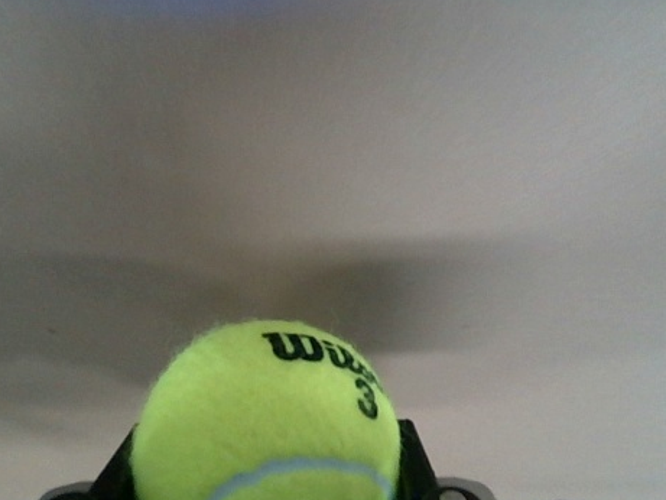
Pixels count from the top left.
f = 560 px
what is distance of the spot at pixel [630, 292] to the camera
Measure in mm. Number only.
174
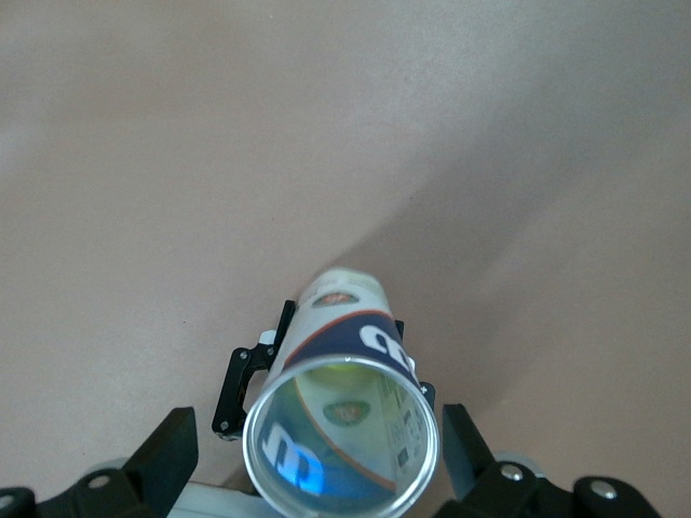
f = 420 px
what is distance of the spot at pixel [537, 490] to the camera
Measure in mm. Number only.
99
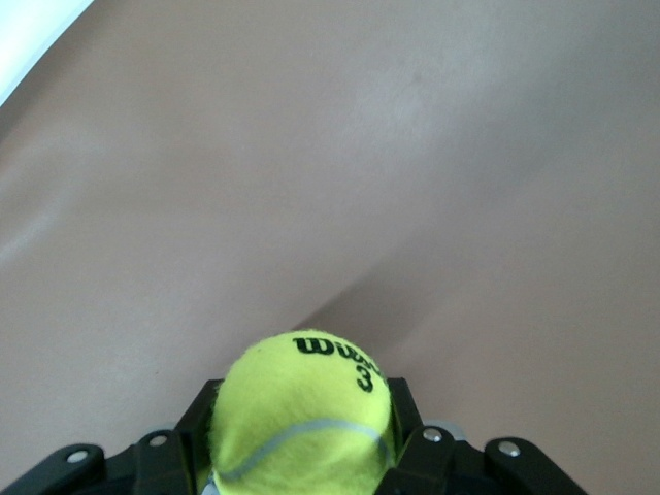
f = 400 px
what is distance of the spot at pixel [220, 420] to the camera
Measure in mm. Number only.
123
